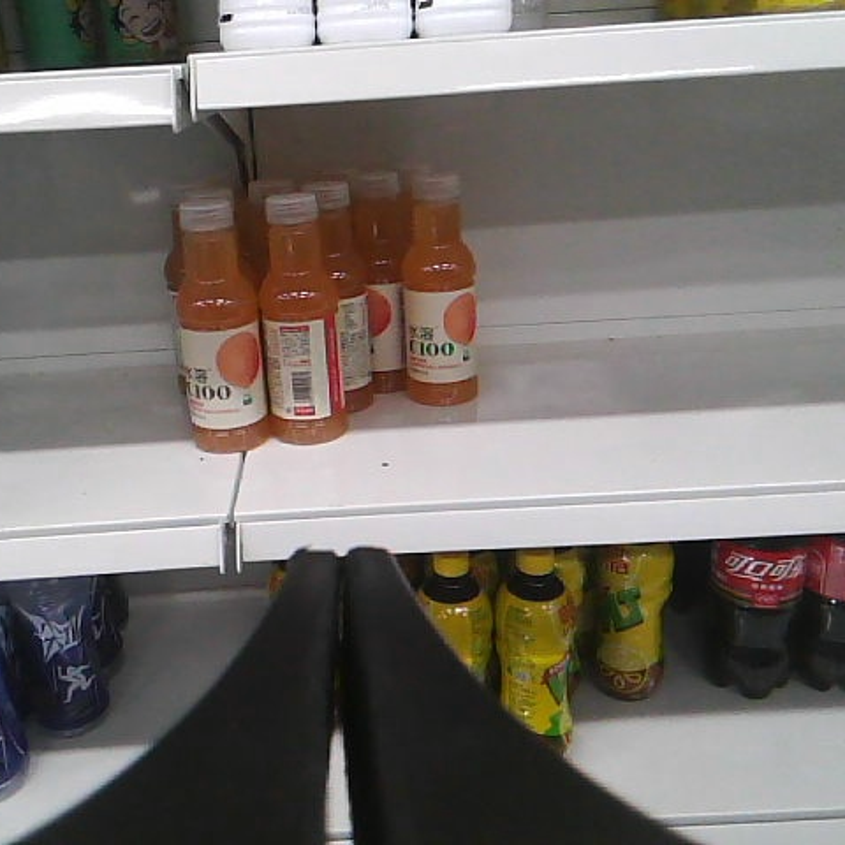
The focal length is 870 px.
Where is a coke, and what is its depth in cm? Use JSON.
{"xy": [756, 573], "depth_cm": 77.7}
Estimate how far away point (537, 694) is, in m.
0.730
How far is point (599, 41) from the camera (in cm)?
48.0
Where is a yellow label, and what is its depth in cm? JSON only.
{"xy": [534, 629], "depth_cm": 71.1}
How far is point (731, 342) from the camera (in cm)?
87.4
